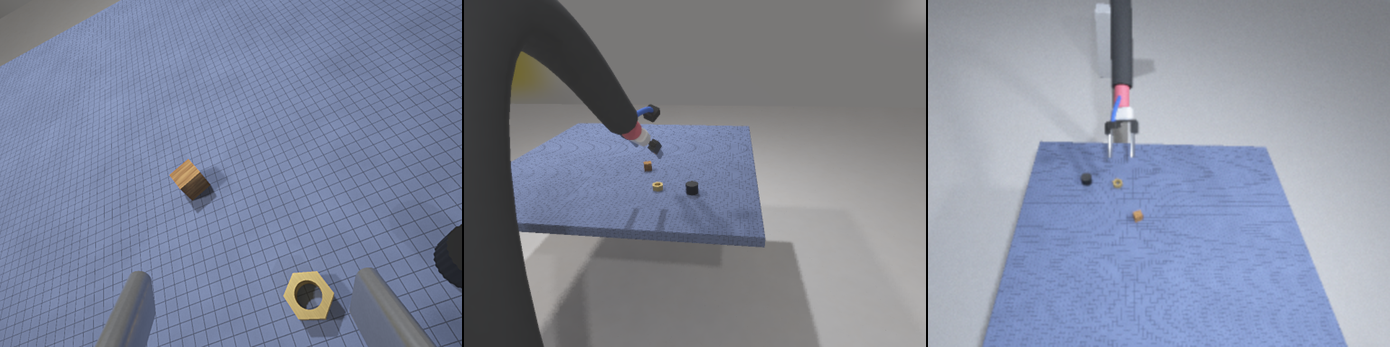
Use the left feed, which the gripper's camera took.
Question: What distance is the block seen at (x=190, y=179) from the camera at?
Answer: Looks like 27.9cm.

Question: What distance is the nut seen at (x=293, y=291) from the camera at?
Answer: Looks like 20.8cm.

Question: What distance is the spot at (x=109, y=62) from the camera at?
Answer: Looks like 52.4cm.

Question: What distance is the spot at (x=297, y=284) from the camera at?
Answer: Looks like 20.9cm.

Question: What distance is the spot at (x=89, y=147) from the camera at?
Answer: Looks like 41.1cm.

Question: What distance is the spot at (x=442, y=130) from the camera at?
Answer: Looks like 24.9cm.

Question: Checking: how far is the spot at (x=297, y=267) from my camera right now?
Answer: Roughly 23.2cm from the viewpoint.

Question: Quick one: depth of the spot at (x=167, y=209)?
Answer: That's 30.6cm.

